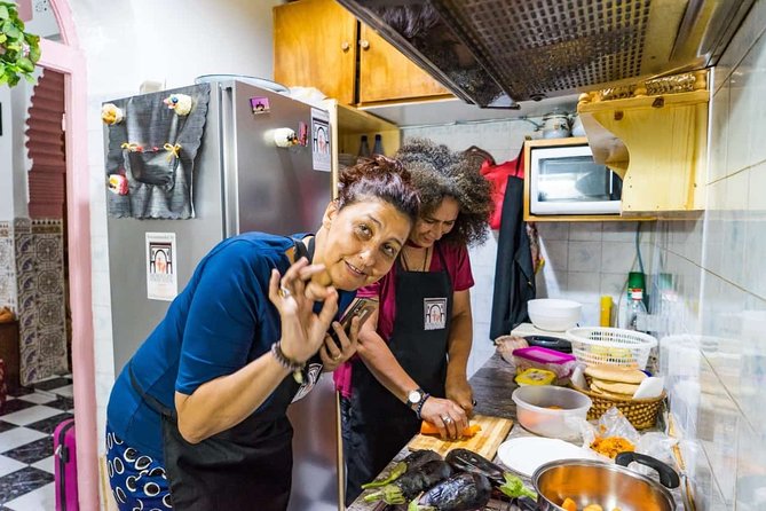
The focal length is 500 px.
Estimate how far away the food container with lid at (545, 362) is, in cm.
168.3
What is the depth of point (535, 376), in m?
1.546
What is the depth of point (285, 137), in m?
1.777
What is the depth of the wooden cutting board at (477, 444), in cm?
127.4
